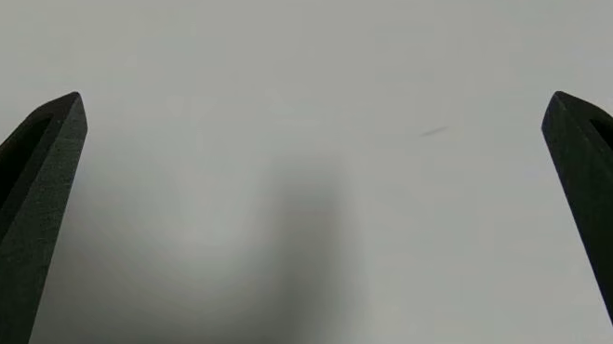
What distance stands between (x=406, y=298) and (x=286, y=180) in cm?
6.5

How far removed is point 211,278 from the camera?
22.4 cm

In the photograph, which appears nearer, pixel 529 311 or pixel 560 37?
pixel 529 311

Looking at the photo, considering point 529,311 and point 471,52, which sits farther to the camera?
point 471,52

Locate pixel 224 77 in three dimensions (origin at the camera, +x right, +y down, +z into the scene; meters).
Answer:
(-0.036, -0.041, 0.261)

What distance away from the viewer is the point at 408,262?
0.802 feet

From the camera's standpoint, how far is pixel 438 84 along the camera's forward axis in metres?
0.28

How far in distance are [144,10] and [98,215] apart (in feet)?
0.33

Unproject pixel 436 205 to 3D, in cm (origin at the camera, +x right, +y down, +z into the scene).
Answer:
(5.4, 1.3, 25.8)

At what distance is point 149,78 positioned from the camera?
25.2cm

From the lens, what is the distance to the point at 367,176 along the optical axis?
0.26 meters

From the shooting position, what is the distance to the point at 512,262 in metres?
0.25

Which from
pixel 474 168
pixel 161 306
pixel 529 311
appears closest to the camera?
pixel 161 306

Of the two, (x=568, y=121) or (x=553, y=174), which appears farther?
(x=553, y=174)

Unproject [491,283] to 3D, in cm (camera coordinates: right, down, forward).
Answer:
(7.3, 4.4, 24.9)

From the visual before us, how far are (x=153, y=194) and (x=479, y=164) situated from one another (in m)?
0.14

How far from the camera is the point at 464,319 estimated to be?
24.0cm

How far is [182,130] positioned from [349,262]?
0.280 ft

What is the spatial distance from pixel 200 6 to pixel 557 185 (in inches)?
7.07

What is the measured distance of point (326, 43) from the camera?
0.28m

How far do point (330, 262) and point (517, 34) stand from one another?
0.16 meters

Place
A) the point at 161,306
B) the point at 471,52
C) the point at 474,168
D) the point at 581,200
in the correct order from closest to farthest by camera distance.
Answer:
1. the point at 581,200
2. the point at 161,306
3. the point at 474,168
4. the point at 471,52

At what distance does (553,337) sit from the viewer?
0.804ft
